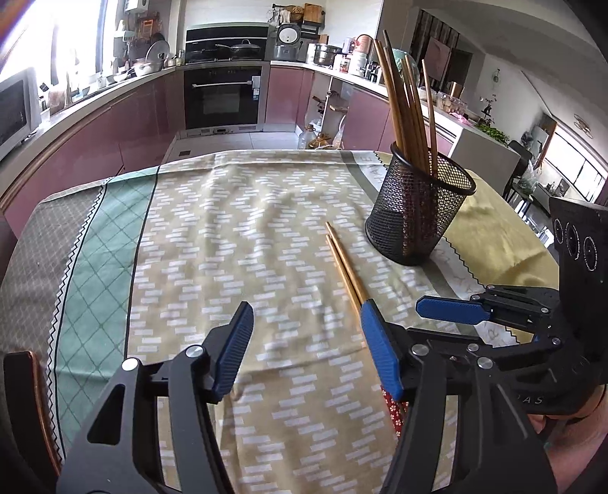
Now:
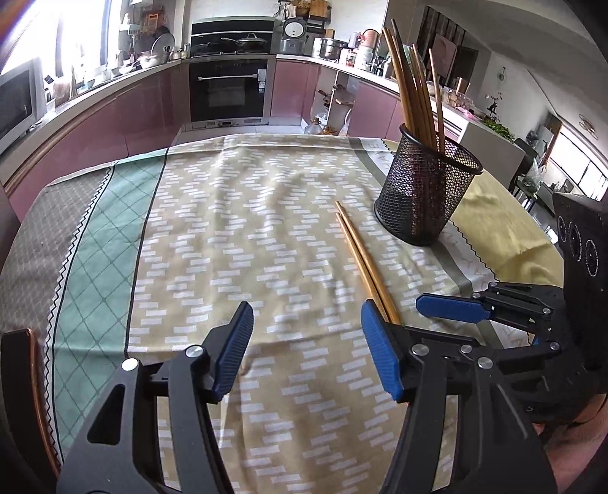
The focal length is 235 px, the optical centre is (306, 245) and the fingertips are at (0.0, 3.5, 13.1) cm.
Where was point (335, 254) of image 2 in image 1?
[324, 278]
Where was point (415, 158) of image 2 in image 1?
[406, 179]
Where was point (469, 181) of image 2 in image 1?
[461, 202]
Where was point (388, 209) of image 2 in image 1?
[378, 230]
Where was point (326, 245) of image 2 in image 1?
[316, 270]
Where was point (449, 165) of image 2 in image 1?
[440, 188]
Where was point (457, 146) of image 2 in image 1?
[450, 162]
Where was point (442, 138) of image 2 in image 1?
[435, 154]
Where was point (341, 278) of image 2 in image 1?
[330, 303]
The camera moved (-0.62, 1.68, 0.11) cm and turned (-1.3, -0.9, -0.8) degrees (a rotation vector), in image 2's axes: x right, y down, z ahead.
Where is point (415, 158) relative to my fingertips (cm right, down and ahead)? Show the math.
In image 1: (406, 179)
Lens distortion: too large to triangulate
Estimated depth: about 17.3 cm
Right of the camera: about 9.2 cm
Down from the camera: about -7.4 cm
From the fingertips = (right, down, depth) - fingertips = (9.2, -7.4, 17.3) - (0.0, 3.5, 13.1) = (9.2, -10.9, 4.2) cm
Would closing now pinch that exact spot? no
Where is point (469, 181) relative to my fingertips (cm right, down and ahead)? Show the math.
In image 1: (461, 202)
Lens distortion: too large to triangulate
Estimated depth: about 16.4 cm
Right of the camera: about 14.2 cm
Down from the camera: about -5.6 cm
From the fingertips = (right, down, depth) - fingertips = (14.2, -5.6, 16.4) - (0.0, 3.5, 13.1) = (14.2, -9.1, 3.3) cm
Would closing now pinch that exact spot? no
